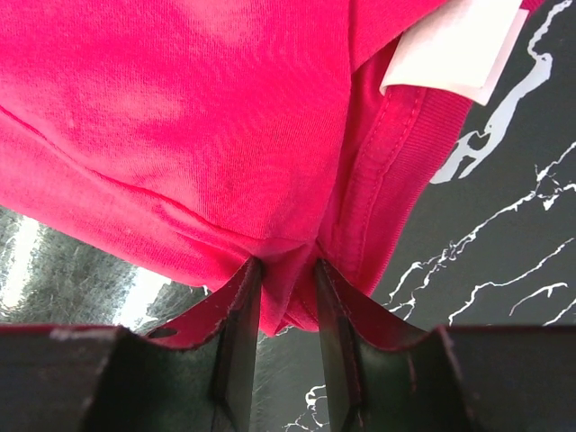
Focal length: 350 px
If you stretched a string from the point at column 213, row 140 straight to the point at column 550, row 134, how long would it be? Answer: 116 millimetres
I want the one farther from the camera, the point at column 499, row 243 or the point at column 550, row 134. Answer: the point at column 499, row 243
Can you tell how far the point at column 332, row 257 is from the camera? Answer: 141 millimetres
Next: the point at column 213, row 140 or the point at column 294, row 395, which is closer to the camera? Answer: the point at column 213, row 140
Is the point at column 424, row 293 less than 340 millimetres out from the lens? True or false? Answer: true
